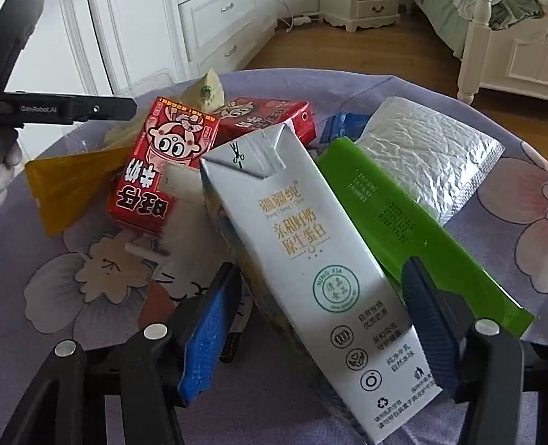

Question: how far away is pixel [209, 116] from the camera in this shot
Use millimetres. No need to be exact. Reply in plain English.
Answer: Looks like 215 millimetres.

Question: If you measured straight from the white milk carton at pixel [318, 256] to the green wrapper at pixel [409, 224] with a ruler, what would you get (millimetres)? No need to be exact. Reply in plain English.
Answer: I'd say 79 millimetres.

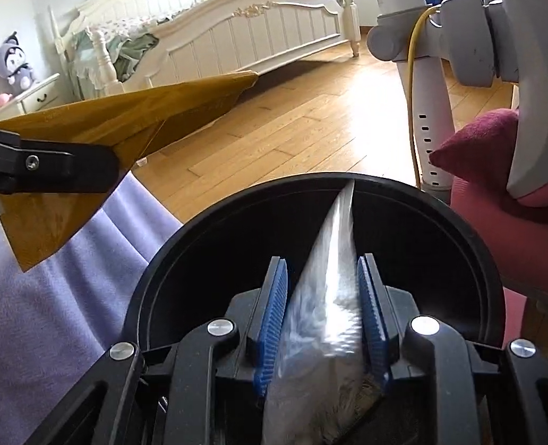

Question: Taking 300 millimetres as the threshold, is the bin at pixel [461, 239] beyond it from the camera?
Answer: no

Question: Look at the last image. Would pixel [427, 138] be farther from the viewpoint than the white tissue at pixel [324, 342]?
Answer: yes

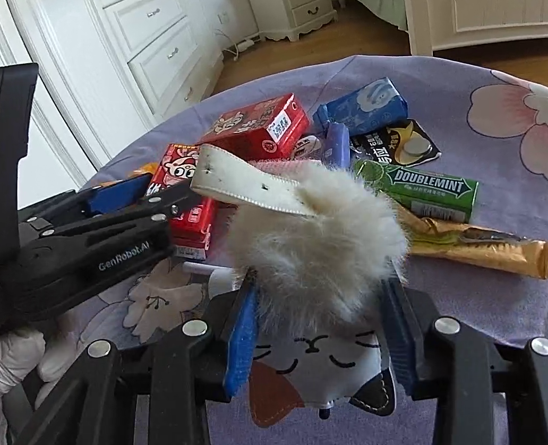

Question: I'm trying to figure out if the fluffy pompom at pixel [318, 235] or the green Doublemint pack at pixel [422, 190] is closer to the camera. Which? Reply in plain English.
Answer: The fluffy pompom sits closer.

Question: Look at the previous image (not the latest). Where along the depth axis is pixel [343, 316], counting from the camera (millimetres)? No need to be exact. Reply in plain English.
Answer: Looks like 100 millimetres.

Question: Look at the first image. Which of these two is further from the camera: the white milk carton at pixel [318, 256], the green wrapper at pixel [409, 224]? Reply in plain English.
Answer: The green wrapper, it's more distant.

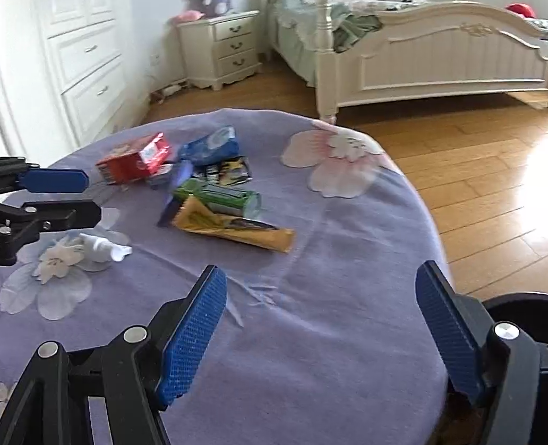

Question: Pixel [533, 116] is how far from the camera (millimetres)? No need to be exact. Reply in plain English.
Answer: Depth: 1538 millimetres.

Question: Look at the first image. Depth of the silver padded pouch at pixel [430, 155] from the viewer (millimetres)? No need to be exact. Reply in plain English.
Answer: 188 millimetres.

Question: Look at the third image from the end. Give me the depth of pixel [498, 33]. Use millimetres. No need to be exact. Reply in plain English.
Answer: Estimated at 196 millimetres.

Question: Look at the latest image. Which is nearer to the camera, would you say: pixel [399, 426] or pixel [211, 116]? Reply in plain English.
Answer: Pixel [399, 426], by the look of it.

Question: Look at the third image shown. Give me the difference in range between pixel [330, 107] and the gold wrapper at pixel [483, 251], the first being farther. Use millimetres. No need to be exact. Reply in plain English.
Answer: Estimated 136 millimetres.

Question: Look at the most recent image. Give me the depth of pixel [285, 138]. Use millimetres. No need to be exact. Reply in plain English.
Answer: Around 370 millimetres.

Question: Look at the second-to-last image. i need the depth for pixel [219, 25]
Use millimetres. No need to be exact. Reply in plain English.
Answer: Roughly 2196 millimetres.

